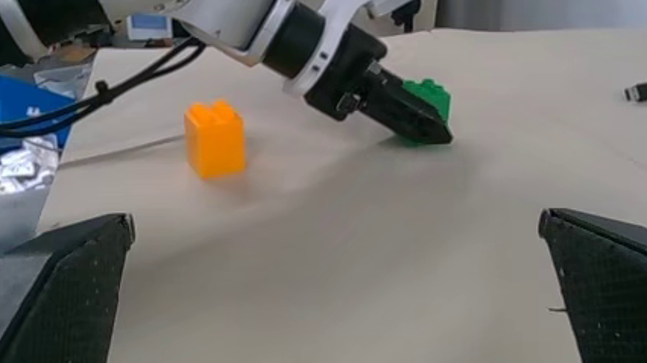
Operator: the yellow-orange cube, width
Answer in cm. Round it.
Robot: 4 cm.
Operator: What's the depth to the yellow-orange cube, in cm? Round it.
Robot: 37 cm.
